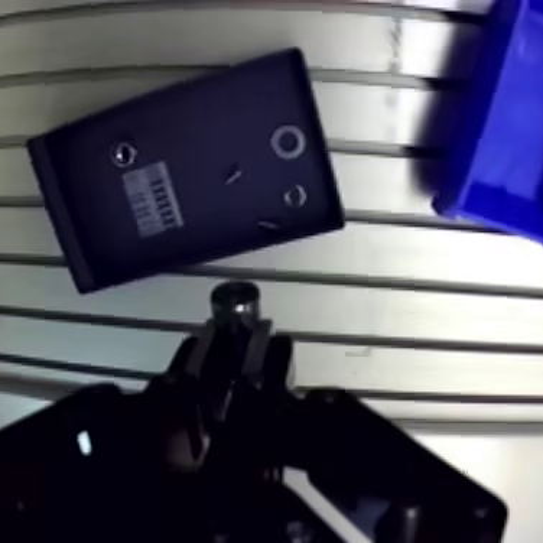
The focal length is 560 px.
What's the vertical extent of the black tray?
approximately 0.030 m

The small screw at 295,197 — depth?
approximately 0.387 m

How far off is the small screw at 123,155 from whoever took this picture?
approximately 0.373 m

